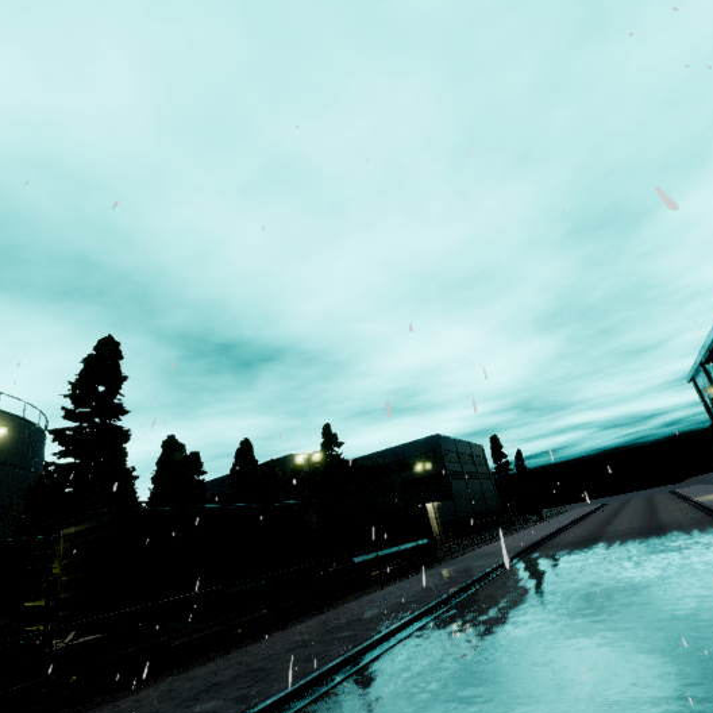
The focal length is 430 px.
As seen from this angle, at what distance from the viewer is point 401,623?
43.4ft

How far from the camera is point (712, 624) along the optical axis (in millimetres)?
8464

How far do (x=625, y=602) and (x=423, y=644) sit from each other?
557cm

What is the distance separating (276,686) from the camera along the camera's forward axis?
945cm

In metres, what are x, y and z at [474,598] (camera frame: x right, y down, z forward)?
(4.54, 9.30, 16.25)

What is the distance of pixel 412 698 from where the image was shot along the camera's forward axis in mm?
7912

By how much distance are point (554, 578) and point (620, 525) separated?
21387mm

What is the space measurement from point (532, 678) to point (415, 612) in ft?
24.3

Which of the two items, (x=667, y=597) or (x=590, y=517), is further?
(x=590, y=517)

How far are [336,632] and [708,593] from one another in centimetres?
1051

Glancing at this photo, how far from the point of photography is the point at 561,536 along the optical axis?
114ft

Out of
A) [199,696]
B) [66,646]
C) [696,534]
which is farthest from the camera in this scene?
[696,534]

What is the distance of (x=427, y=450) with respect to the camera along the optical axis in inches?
2621

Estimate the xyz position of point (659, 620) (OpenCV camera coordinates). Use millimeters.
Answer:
(6778, 5908, 9380)

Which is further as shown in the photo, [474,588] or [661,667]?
[474,588]

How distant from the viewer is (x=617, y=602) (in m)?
11.5

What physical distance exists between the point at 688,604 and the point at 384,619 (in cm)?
880

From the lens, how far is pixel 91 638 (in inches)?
491

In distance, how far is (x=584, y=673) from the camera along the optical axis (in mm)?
6950

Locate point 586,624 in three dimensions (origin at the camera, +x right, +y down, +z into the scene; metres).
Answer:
(5.57, 6.49, 10.19)

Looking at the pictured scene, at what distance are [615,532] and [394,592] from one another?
726 inches

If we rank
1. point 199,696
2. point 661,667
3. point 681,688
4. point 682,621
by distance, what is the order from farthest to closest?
point 199,696 > point 682,621 > point 661,667 > point 681,688
